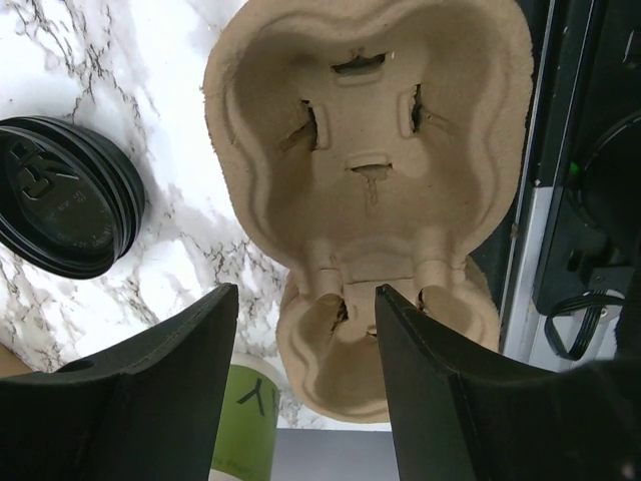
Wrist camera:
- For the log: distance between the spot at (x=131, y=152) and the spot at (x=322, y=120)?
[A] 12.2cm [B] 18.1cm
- A
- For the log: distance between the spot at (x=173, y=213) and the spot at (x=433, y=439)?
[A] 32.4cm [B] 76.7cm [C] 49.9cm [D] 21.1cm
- D
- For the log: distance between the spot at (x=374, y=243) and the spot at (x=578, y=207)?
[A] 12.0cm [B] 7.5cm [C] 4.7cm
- A
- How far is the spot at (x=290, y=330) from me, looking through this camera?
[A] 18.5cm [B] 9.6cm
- A
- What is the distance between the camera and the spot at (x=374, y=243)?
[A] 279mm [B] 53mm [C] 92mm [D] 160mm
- D
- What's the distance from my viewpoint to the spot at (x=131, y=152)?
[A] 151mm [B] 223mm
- B
